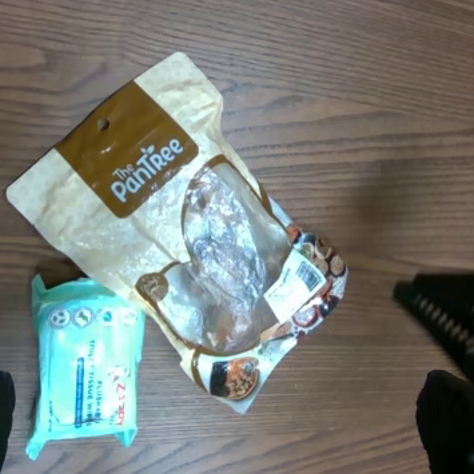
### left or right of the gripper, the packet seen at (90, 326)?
Left

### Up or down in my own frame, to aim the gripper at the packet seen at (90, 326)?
Down

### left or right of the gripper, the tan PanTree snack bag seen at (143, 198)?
Left

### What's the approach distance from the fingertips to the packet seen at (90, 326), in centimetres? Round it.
16 centimetres

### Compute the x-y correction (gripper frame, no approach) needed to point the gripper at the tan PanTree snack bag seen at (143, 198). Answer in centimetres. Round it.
Left by 4 centimetres; down by 3 centimetres

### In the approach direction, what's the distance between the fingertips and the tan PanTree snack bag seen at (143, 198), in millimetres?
198 millimetres

